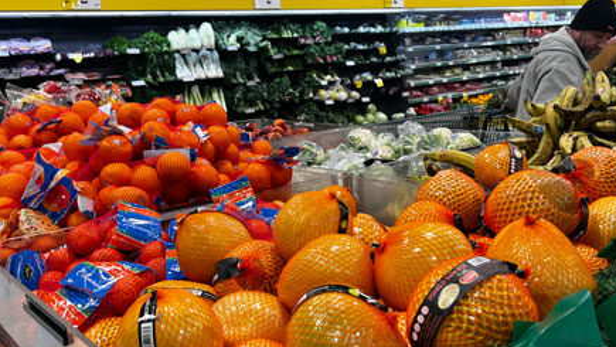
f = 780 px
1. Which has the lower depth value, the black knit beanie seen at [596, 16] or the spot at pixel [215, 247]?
The spot at pixel [215, 247]
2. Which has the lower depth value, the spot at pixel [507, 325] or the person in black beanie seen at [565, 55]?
The spot at pixel [507, 325]
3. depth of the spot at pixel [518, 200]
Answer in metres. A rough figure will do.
~1.73 metres
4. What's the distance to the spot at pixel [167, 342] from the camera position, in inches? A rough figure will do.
~59 inches
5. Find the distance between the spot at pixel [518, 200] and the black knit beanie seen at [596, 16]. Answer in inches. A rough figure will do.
~110 inches
